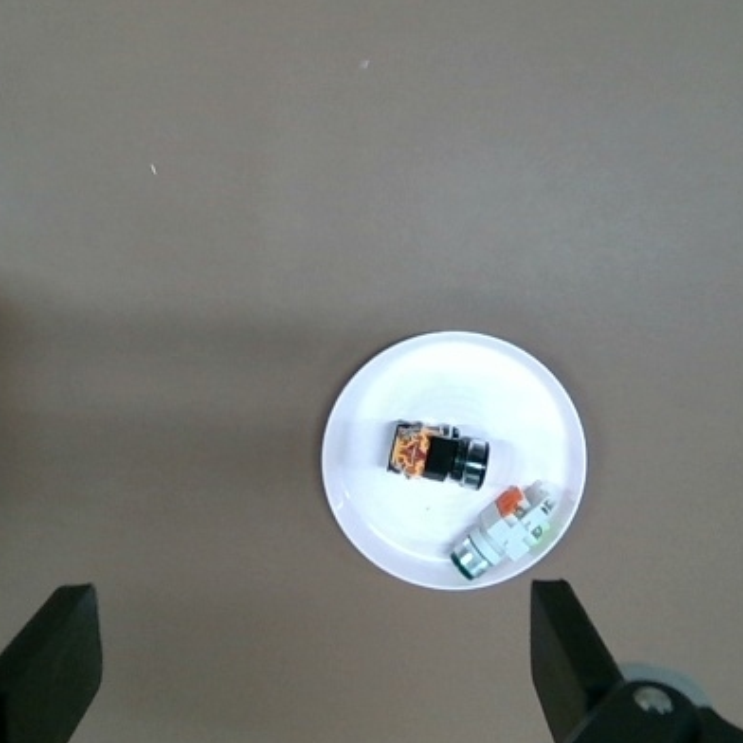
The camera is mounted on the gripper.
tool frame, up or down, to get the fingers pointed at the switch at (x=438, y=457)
down
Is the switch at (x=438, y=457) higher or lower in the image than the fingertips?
higher
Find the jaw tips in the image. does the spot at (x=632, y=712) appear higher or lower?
lower
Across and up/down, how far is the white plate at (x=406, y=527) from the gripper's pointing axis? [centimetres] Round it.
right by 5cm, then down by 13cm
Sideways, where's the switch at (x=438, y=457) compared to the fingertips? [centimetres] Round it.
right by 7cm
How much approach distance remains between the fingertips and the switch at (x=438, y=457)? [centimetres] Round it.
33cm
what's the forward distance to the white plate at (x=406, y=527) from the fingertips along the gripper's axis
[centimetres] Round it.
36cm
